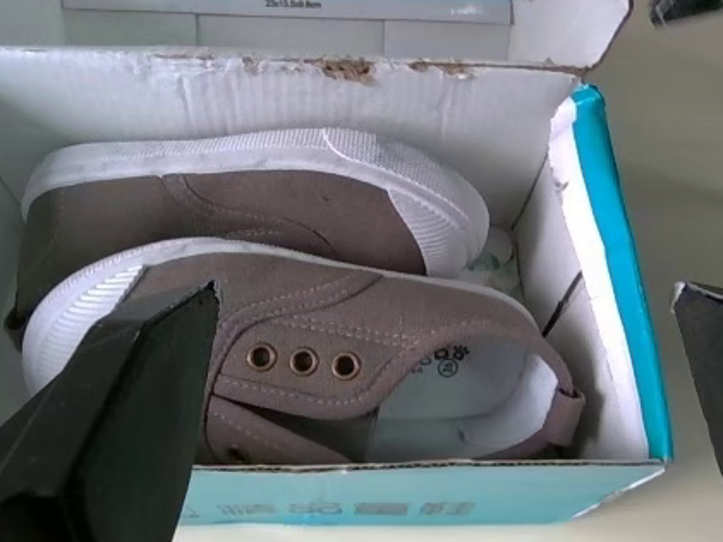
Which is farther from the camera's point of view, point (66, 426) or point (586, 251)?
point (586, 251)

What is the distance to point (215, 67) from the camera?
18.2 cm

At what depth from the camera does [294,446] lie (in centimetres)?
16.8

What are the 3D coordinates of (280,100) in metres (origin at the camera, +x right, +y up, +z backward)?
(-0.022, 0.048, -0.190)

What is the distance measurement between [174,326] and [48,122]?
0.14 metres

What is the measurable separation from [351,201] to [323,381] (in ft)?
0.16

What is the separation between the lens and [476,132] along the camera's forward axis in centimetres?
19.7

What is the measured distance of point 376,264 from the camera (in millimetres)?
187

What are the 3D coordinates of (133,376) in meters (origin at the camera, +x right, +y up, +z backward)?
(-0.024, -0.011, -0.072)

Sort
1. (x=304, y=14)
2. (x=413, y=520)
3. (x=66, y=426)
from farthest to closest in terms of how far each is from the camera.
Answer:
(x=304, y=14), (x=413, y=520), (x=66, y=426)

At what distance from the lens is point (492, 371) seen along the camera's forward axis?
18.8cm

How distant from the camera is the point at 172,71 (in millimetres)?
183

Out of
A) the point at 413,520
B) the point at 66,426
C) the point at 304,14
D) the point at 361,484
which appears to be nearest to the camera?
the point at 66,426

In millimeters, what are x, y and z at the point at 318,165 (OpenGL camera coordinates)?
(-11, 28, -183)

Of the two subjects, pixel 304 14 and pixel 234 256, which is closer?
pixel 234 256

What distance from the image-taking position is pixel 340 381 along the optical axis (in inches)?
6.57

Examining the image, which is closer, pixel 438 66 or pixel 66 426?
pixel 66 426

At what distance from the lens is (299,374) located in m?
0.17

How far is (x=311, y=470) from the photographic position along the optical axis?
138 mm

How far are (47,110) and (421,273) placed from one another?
0.381 feet

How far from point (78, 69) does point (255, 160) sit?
0.05m

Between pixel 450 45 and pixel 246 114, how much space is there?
96 millimetres

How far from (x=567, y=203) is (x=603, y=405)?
0.05m
